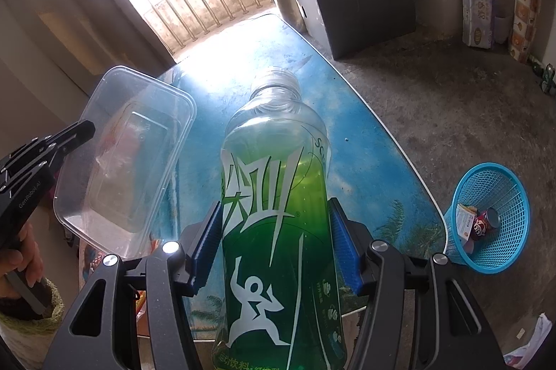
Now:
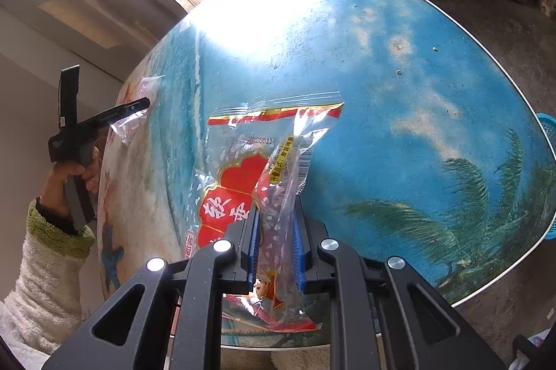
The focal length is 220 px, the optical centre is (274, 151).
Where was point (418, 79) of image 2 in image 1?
[327, 164]
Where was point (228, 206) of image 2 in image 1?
hidden
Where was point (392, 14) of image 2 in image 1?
[323, 106]
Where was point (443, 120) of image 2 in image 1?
[339, 195]
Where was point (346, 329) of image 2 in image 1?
on the gripper
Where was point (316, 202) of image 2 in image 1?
hidden
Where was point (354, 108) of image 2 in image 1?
hidden
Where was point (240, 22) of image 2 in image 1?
[212, 94]
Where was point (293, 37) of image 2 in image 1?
hidden
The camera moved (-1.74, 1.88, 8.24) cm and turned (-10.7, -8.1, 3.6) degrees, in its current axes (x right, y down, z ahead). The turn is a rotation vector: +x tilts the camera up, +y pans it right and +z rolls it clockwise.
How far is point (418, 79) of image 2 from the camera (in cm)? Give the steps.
Same point in image 1: (327, 164)
Lens distortion: too large to triangulate
Estimated depth ≈ 12.2 cm
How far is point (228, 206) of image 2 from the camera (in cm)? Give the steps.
Same point in image 1: hidden, so can't triangulate
Estimated depth ≈ 12.6 cm
